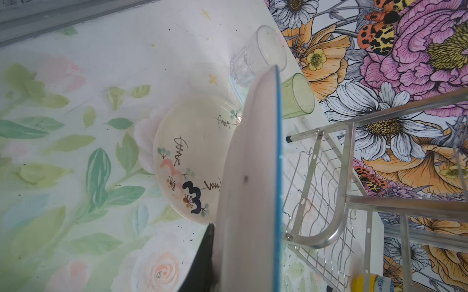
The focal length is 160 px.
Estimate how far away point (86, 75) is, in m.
0.207
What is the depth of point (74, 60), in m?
0.203
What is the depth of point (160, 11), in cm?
28.1
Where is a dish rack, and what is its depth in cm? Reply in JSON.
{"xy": [319, 235], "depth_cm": 22.1}
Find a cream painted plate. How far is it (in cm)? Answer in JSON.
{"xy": [197, 127], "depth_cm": 28.3}
